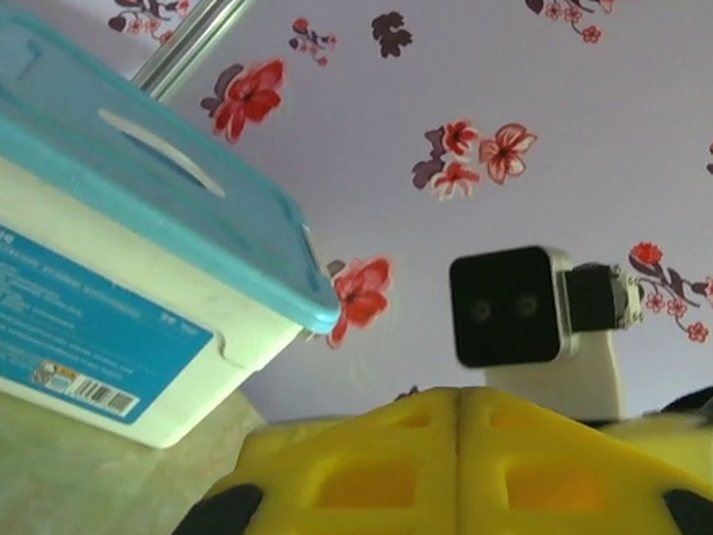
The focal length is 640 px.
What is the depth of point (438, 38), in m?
0.754
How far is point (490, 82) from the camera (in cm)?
73.6
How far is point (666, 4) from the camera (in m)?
0.709
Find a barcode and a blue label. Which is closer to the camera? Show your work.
Barcode: pixel (90, 392), depth: about 45.8 cm
Blue label: pixel (18, 312), depth: about 41.6 cm
Comparison: 41.6 < 45.8
Closer to the camera: blue label
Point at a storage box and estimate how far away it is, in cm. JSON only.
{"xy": [119, 269], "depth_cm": 42.1}
